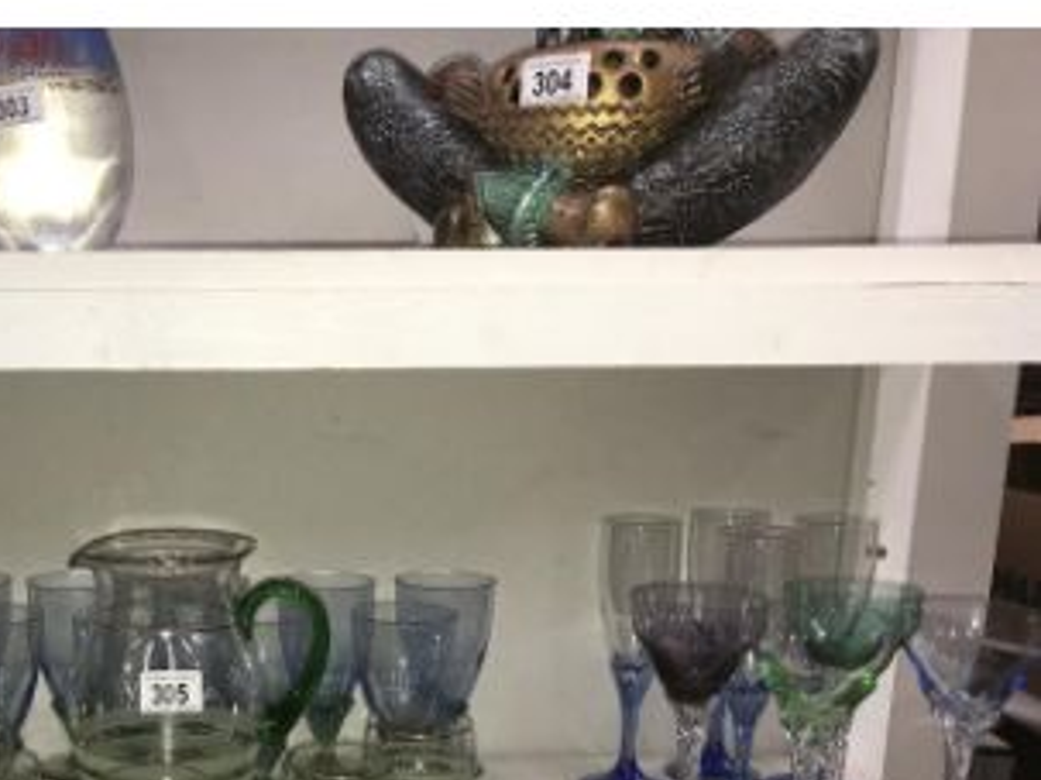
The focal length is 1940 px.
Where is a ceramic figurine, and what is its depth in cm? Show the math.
Pixel: (606, 132)
Edges: (365, 152), (860, 97)
Size in the image = √((860 − 365)² + (152 − 97)²) = 498 px
Physical size ≈ 24.2 cm
Distance = focal length × physical size ÷ size in the image = 1940 × 24.2 ÷ 498 = 94.3 cm
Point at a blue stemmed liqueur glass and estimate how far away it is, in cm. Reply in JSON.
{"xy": [747, 685], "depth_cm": 109.0}
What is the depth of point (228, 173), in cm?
111.1
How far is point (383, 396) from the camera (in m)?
1.14
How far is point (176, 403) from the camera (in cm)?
114.4
